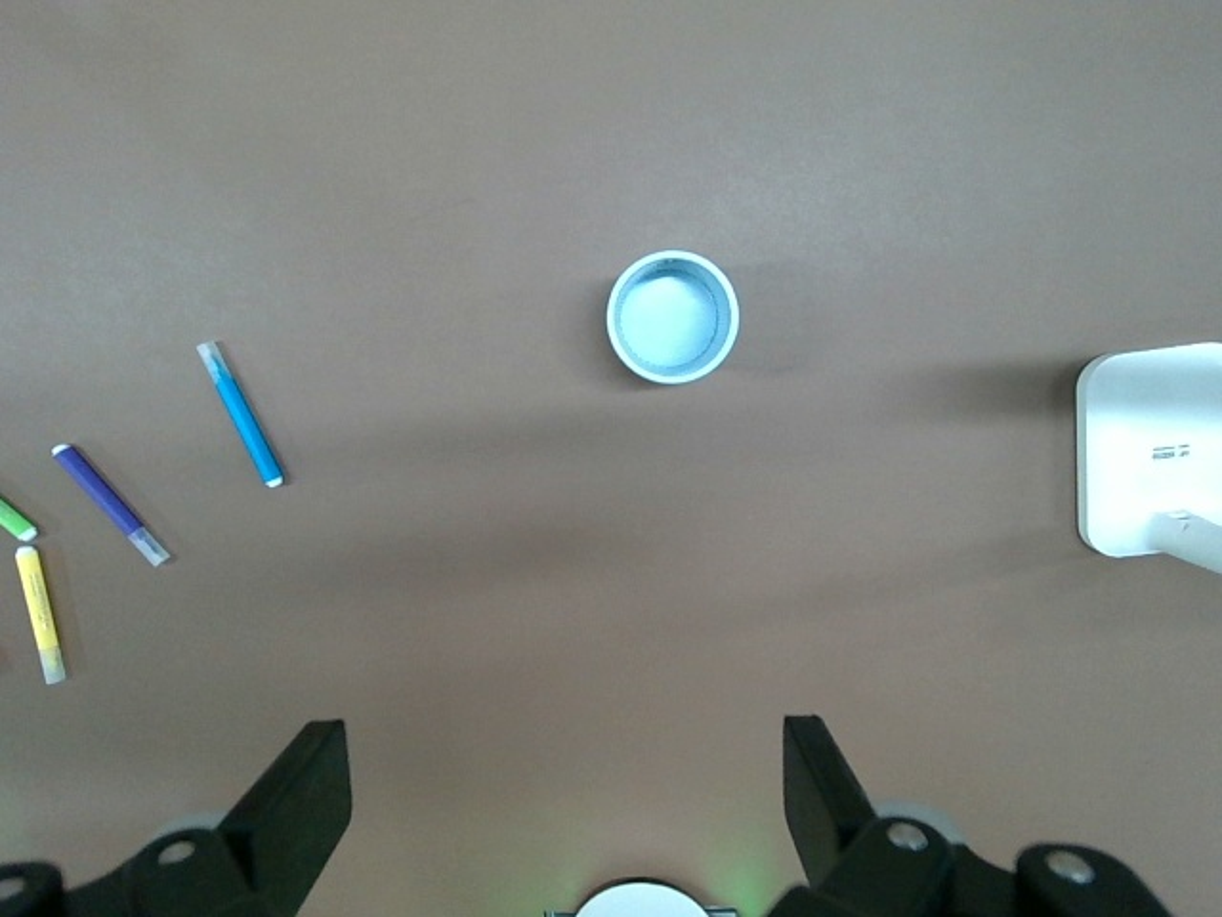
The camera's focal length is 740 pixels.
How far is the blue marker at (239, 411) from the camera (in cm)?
61.1
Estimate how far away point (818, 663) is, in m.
0.656
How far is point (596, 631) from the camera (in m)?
0.659
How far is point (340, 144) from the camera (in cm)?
58.1
